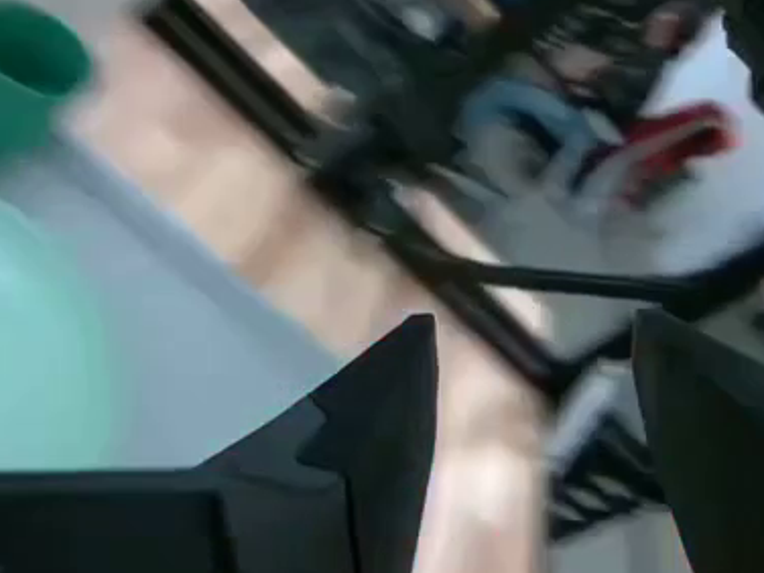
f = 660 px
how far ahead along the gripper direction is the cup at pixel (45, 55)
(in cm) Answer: 33.7 cm
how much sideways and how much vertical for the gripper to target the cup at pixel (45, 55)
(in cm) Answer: left by 28.9 cm, then up by 1.6 cm
